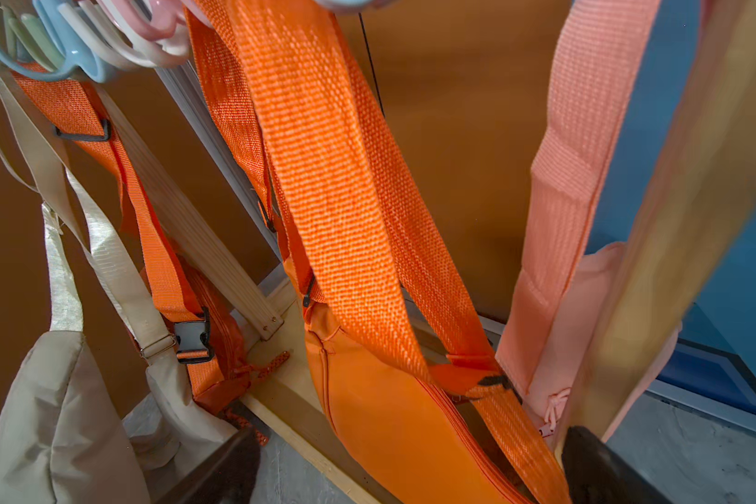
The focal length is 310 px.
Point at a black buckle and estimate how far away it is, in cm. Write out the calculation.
Pixel: (192, 332)
Opposite edges: (176, 339), (209, 333)
Size in pixels = √((209 − 176)² + (339 − 333)²) = 34 px
True size ≈ 4.1 cm
Distance = focal length × true size / size in pixels = 310 × 4.1 / 34 = 37.4 cm
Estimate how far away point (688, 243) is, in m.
0.077
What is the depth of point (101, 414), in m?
0.350
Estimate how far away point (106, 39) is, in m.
0.181
